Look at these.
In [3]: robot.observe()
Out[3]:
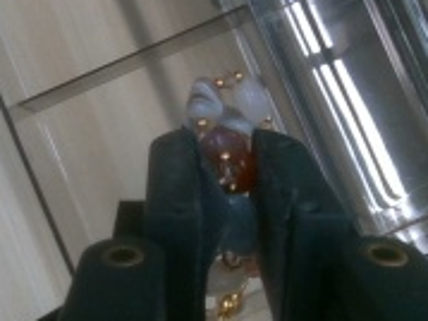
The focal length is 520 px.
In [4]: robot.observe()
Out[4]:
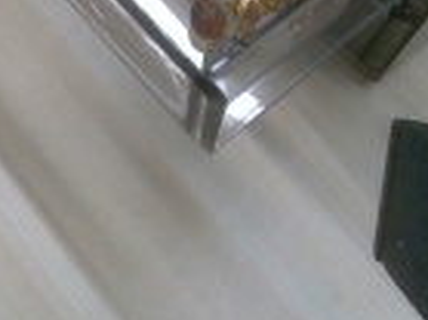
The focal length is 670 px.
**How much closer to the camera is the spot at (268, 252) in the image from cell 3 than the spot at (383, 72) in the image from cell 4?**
14.2 cm

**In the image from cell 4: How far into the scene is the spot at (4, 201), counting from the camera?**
~20.0 cm

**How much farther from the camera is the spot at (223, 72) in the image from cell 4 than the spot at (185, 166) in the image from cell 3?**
3.2 cm

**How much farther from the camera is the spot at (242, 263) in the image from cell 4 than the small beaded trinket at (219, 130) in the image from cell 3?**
10.8 cm

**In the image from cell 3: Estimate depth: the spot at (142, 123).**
~21.4 cm

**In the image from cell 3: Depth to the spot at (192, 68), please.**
~21.6 cm

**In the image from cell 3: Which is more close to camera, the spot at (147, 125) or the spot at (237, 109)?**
the spot at (237, 109)

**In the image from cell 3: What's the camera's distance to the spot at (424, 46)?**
~11.8 cm

